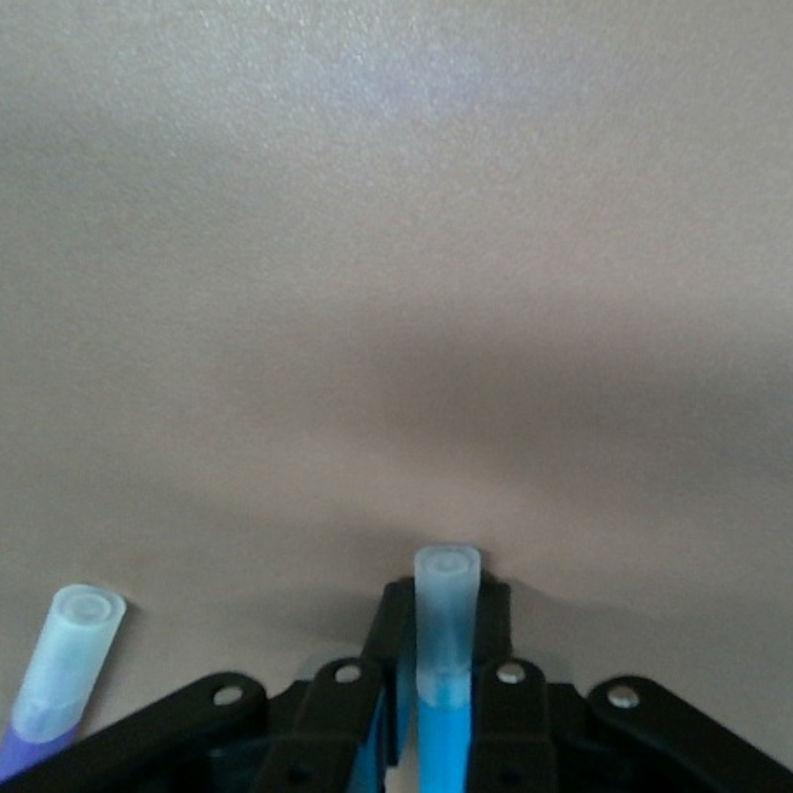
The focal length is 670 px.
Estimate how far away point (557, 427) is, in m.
0.151
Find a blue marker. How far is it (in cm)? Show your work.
Pixel: (84, 615)
Opposite edges: (24, 679), (85, 704)
Span in the image = √((85 - 24)² + (704 - 679)²) = 66 px
True span ≈ 1.5 cm
Distance from the camera = focal length × true span / span in the image = 670 × 1.5 / 66 = 15.2 cm
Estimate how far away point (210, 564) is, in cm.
16.1
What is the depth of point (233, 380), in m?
0.150
